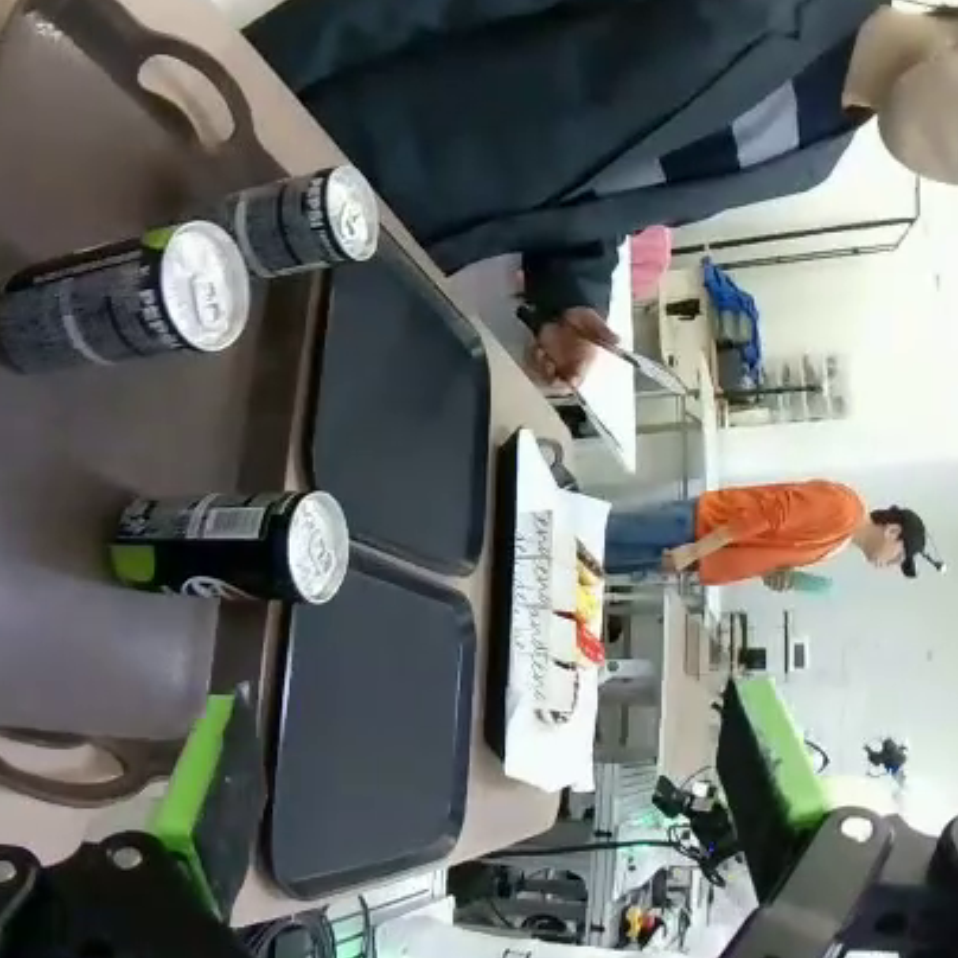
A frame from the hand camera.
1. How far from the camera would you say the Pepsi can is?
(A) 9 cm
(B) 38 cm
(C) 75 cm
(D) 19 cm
B
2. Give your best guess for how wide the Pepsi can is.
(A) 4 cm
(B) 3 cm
A
